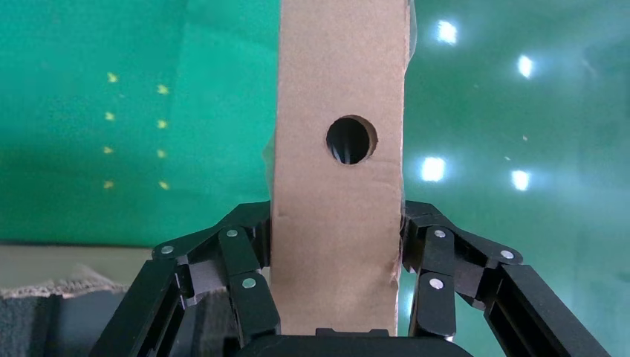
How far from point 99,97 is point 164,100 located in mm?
88

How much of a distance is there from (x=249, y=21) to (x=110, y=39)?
0.22m

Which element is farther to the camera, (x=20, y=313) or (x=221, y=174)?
(x=221, y=174)

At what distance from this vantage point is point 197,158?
523mm

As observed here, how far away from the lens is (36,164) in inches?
17.41

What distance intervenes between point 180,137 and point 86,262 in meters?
0.22

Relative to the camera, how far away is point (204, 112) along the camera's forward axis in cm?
53.0

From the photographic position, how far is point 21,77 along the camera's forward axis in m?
0.44

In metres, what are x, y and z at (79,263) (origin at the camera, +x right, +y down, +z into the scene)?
(-0.313, 0.107, 0.422)

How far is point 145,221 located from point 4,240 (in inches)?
6.49

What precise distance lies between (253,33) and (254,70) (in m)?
0.07

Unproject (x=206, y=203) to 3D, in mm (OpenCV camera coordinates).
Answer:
(-180, 34, 525)

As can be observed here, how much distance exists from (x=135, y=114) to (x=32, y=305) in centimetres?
28.1

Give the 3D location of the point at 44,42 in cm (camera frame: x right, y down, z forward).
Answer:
(-38.2, -19.5, 45.0)

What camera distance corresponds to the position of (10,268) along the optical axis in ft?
1.27

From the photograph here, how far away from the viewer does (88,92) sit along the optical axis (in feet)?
1.54

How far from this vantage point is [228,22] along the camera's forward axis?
0.55 m

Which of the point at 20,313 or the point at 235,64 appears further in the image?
the point at 235,64

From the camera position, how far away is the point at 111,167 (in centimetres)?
47.7

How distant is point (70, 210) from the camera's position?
45.4 cm
